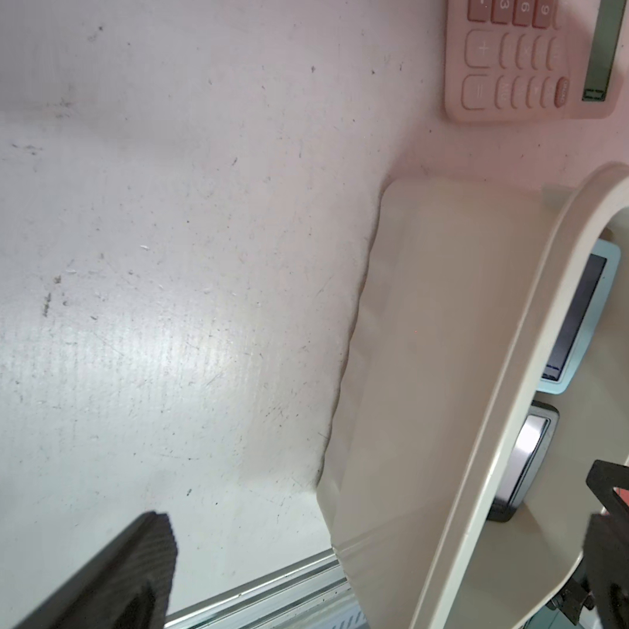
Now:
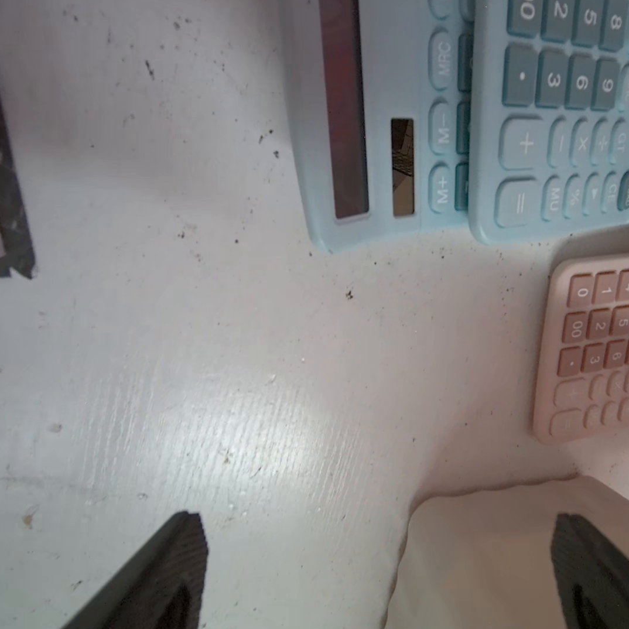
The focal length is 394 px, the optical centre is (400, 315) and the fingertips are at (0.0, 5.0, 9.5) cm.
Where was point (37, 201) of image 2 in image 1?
out of view
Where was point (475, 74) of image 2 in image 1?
out of view
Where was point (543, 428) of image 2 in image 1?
[455, 95]
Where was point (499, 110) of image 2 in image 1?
out of view
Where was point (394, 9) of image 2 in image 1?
out of view
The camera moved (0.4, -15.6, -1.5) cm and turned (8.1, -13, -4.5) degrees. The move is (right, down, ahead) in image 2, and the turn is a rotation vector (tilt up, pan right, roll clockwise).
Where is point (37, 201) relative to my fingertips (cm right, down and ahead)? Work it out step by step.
In image 1: out of view, so can't triangulate
Estimated depth ≈ 13.0 cm
Right of the camera ≈ -12.0 cm
Down from the camera ≈ -3.6 cm
From the fingertips = (right, down, depth) − fingertips = (-12.0, -3.6, 13.0) − (0.0, 5.0, 9.5) = (-12.0, -8.6, 3.5) cm
If I closed now, would that point be between the fingertips? no
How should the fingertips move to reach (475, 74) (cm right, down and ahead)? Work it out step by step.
In image 1: out of view, so can't triangulate
Estimated depth ≈ 14.3 cm
Right of the camera ≈ 2.7 cm
Down from the camera ≈ -8.2 cm
From the fingertips = (right, down, depth) − fingertips = (2.7, -8.2, 14.3) − (0.0, 5.0, 9.5) = (2.7, -13.2, 4.8) cm
If I closed now, would that point be between the fingertips? no
